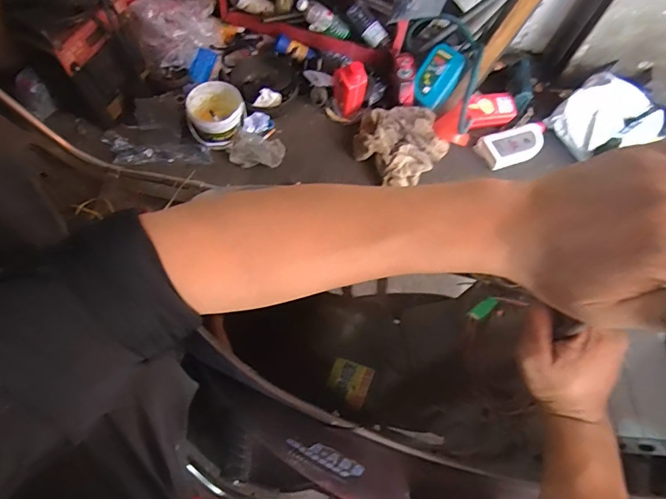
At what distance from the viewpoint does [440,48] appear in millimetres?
1367

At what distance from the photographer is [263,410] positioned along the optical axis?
673 millimetres

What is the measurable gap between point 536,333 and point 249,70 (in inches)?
53.86

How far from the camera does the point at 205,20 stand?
1318mm

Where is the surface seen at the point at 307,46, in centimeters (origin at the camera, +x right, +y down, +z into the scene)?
(-9.2, -70.4, 146.6)

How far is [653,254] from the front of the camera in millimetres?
209

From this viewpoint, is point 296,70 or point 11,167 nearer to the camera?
point 11,167

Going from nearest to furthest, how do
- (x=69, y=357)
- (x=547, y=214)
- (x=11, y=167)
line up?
(x=69, y=357) → (x=547, y=214) → (x=11, y=167)

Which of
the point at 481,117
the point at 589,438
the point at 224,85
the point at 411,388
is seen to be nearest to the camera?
the point at 589,438

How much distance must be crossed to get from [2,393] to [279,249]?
0.509 feet

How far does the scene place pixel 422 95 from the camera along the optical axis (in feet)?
4.605

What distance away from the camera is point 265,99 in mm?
1393

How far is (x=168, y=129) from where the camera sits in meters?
1.338

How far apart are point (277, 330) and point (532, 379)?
60.2 cm

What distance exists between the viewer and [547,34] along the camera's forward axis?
158.1 cm

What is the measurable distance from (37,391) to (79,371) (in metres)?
0.020

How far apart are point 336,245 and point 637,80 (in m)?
1.721

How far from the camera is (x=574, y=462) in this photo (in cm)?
34.2

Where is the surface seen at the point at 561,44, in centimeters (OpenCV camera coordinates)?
(78.7, -71.5, 153.0)

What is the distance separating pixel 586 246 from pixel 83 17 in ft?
4.256

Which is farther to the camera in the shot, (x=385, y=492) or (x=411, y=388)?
(x=411, y=388)

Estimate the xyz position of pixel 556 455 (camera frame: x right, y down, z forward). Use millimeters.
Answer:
(172, 160, 350)
